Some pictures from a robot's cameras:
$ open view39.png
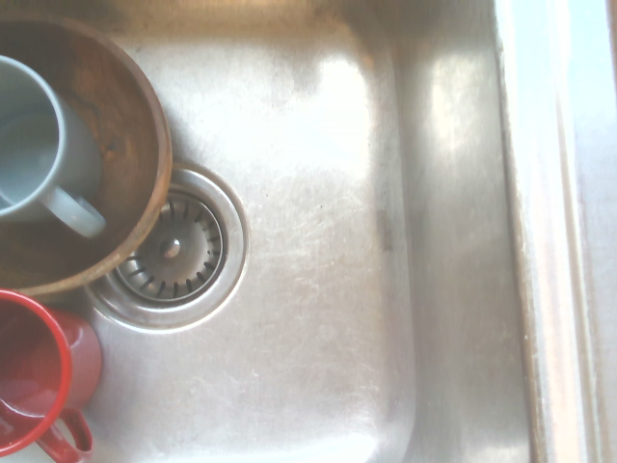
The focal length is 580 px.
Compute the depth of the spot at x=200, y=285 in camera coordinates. 40.6 centimetres
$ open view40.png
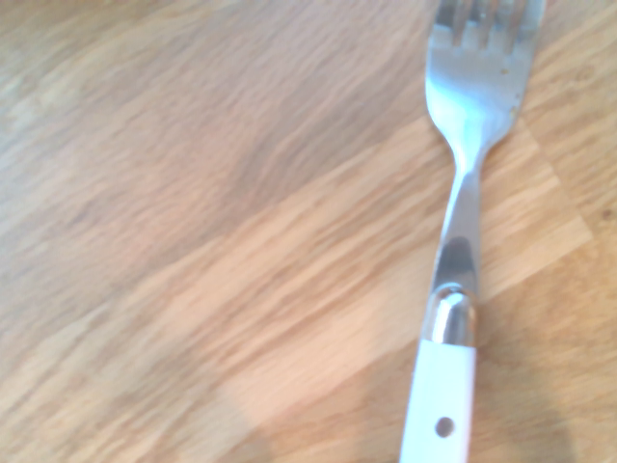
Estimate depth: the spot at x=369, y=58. 13.7 centimetres
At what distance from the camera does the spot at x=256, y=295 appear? 13.5 centimetres
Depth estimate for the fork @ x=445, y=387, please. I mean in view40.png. 12.9 centimetres
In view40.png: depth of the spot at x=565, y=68 13.8 centimetres
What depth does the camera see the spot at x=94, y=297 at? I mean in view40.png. 13.5 centimetres
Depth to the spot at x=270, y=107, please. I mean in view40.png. 13.6 centimetres
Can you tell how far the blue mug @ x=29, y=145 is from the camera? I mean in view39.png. 38.9 centimetres
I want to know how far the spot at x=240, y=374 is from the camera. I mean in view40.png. 13.5 centimetres
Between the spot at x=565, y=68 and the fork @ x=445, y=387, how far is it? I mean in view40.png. 7.9 centimetres
